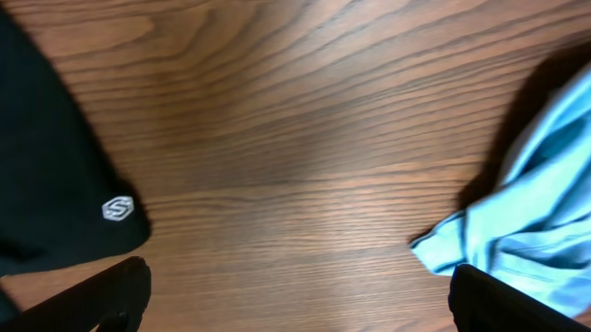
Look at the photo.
The surface at x=507, y=16 or the surface at x=99, y=188, which one's closer?
The surface at x=507, y=16
In this picture, how far from the camera is the surface at x=494, y=126 in mm? A rough figure will do.
About 224 millimetres
Determine whether the surface at x=229, y=139 is located at a distance greater than 100 millimetres from the camera. Answer yes or no.
Yes
Range to the surface at x=141, y=278 in mm? A rough figure will do.
About 93 millimetres
Tell me the distance from the viewpoint to the surface at x=113, y=324. [mm] A rough figure will do.
About 82 millimetres
If I'm looking through this camera, how far away is the surface at x=11, y=78 in mm? A rough figure will do.
About 201 millimetres
Between the surface at x=113, y=324 and the surface at x=11, y=78, what's the distance in mm? A rough figure will do.
About 202 millimetres
Estimate how far the surface at x=494, y=126 lies from the surface at x=229, y=139 in the physical scene. [mm] A rough figure will do.
About 190 millimetres
